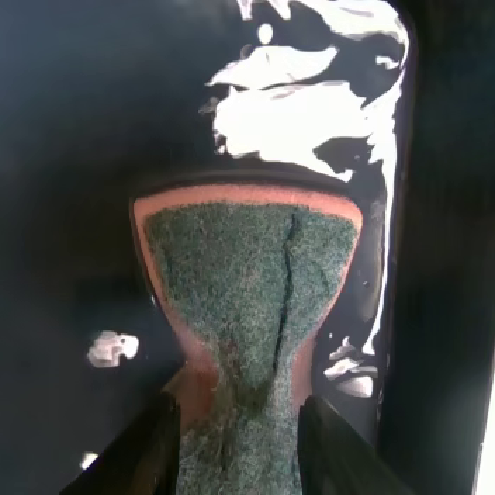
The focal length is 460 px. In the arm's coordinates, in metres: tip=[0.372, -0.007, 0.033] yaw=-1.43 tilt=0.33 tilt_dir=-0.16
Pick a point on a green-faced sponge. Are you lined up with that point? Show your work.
Green-faced sponge: at (246, 297)
Where the gripper would land: (237, 415)
Gap right in the image ≈ 0.001 m
Gap up in the image ≈ 0.026 m
Image right, in the arm's axes = (cos(yaw), sin(yaw)) = (cos(-1.43), sin(-1.43)) = (0.140, -0.990)
Image up, in the arm's axes = (-sin(yaw), cos(yaw)) = (0.990, 0.140)
Move = gap right × image right + gap up × image up = 0.001 × (0.140, -0.990) + 0.026 × (0.990, 0.140) = (0.026, 0.003) m
Goal = tip + move = (0.372, -0.007) + (0.026, 0.003) = (0.398, -0.004) m
Length of the move = √(0.026² + 0.003²) = 0.026 m
Lined up (within 0.02 m)? 0.026 ≥ 0.02, so no
